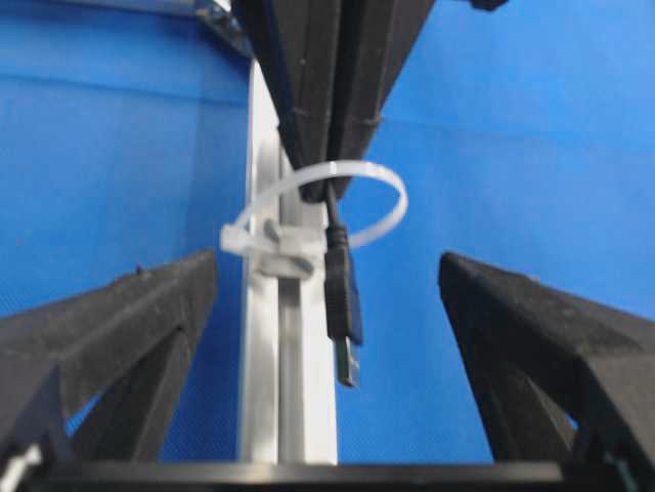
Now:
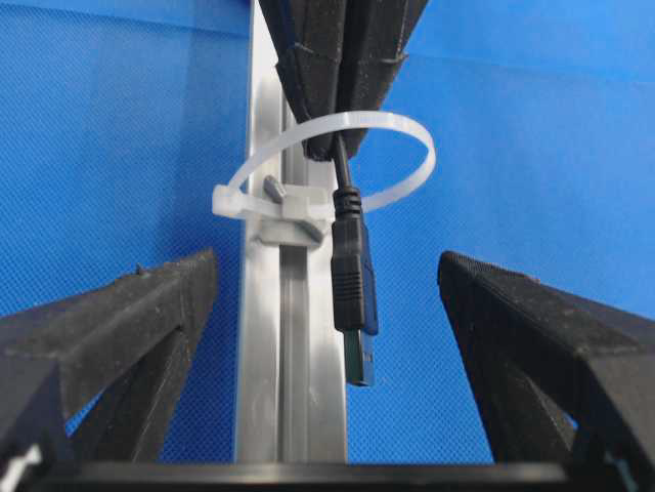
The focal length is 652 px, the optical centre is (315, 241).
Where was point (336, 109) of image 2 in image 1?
[325, 160]
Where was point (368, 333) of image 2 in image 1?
[356, 342]
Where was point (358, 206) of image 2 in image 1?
[345, 239]
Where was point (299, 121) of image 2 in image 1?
[294, 171]
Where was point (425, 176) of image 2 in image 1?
[399, 217]
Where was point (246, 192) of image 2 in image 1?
[248, 231]
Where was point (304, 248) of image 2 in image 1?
[298, 279]
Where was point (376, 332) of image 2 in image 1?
[361, 341]
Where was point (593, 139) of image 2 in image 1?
[551, 192]
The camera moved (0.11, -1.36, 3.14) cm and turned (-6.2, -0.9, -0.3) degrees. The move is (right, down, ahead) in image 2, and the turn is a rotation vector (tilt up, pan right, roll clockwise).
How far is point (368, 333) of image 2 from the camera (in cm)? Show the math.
Same point in image 1: (356, 342)
Lens distortion: small
Without the rotation = (356, 342) rotated by (6.2, 0.9, 0.3) degrees = (365, 271)
Disparity in y = 271 - 333 = -62 px
Pixels from centre = 271 - 241 = 30 px
Depth = (focal length · move down - pixels from centre · move ahead) / disparity = (652 · (-1.36) - 30 · 3.14) / (-62) = (-886.72 - 94.2) / (-62) = -980.92 / (-62) = 15.8 cm
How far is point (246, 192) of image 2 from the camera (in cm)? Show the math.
Same point in image 1: (248, 231)
Lens distortion: small
Without the rotation = (248, 231) rotated by (6.2, 0.9, 0.3) degrees = (258, 160)
Disparity in y = 160 - 192 = -32 px
Pixels from centre = 160 - 241 = -81 px
Depth = (focal length · move down - pixels from centre · move ahead) / disparity = (652 · (-1.36) - (-81) · 3.14) / (-32) = (-886.72 - (-254.34)) / (-32) = -632.38 / (-32) = 19.8 cm
